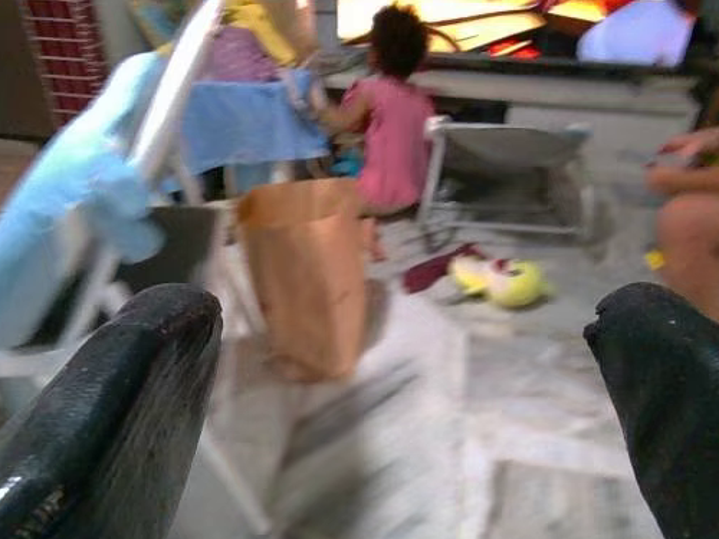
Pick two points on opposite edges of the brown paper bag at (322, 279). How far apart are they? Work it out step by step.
Real span: about 22.3 cm
Edges: (254, 286), (364, 276)
Span in pixels = sqrt((364 - 254)^2 + (286 - 276)^2) = 110 px
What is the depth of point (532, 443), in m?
1.035
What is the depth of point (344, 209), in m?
1.073
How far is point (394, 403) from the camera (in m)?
1.112
